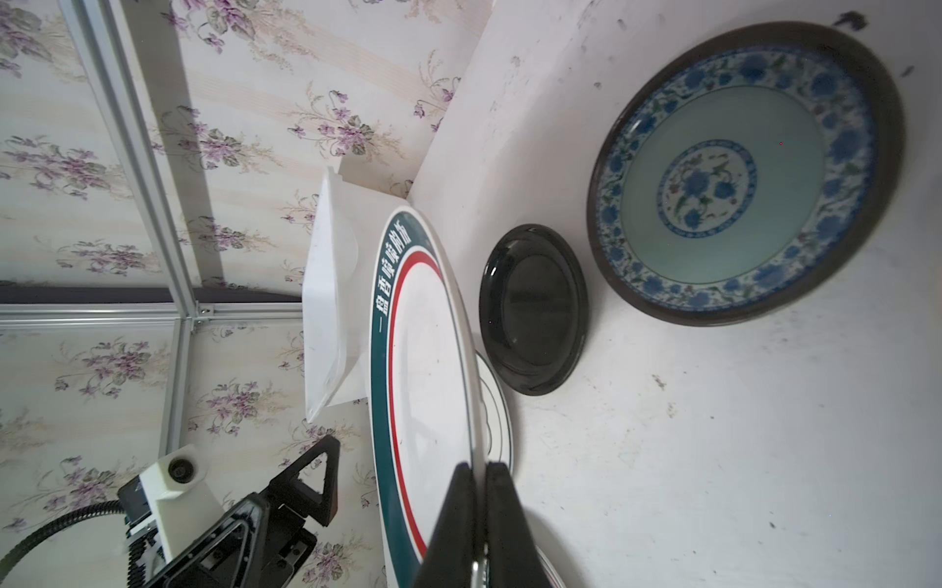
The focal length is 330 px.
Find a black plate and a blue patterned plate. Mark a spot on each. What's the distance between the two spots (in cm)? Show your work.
Black plate: pixel (535, 297), depth ≈ 31.8 cm
Blue patterned plate: pixel (744, 178), depth ≈ 18.2 cm
Difference in the image plane ≈ 11.1 cm
Depth difference = 31.8 - 18.2 = 13.6 cm
Distance = √(difference in the image plane² + depth difference²) = √(11.1² + 13.6²) = 17.6 cm
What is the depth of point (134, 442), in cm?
65.3
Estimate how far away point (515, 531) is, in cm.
6.7
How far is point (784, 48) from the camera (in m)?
0.160
